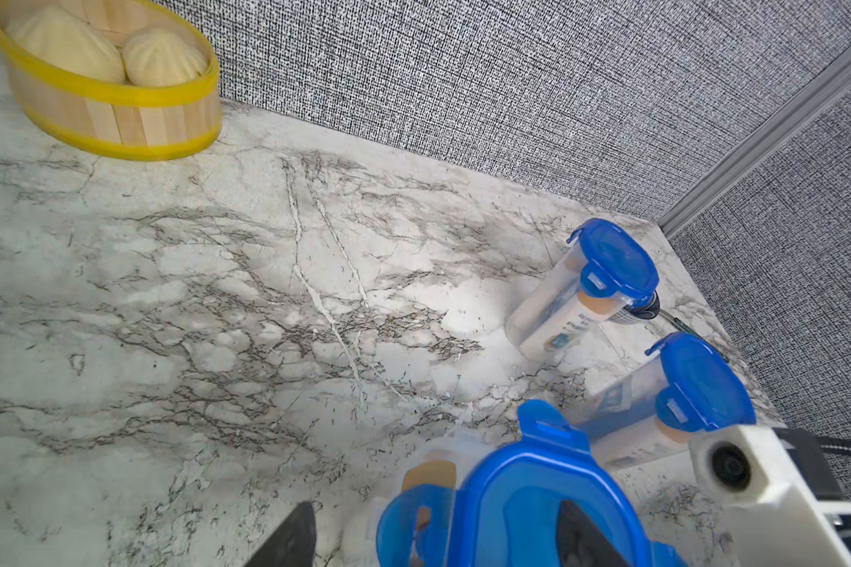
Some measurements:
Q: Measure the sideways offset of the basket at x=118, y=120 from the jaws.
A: Left: 10.4 in.
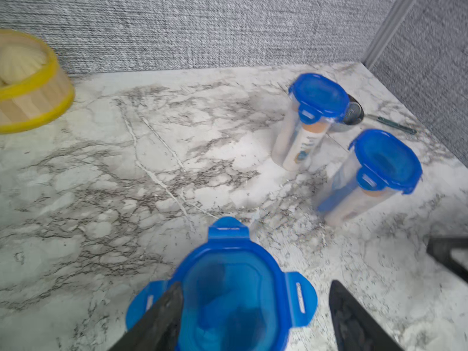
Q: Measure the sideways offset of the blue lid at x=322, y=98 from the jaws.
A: Right: 3.9 in.
